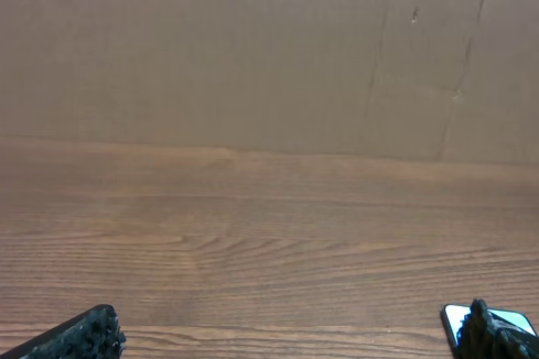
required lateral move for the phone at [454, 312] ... Right
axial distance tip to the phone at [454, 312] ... 17 centimetres
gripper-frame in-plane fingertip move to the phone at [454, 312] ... 14 centimetres to the right / 16 centimetres down
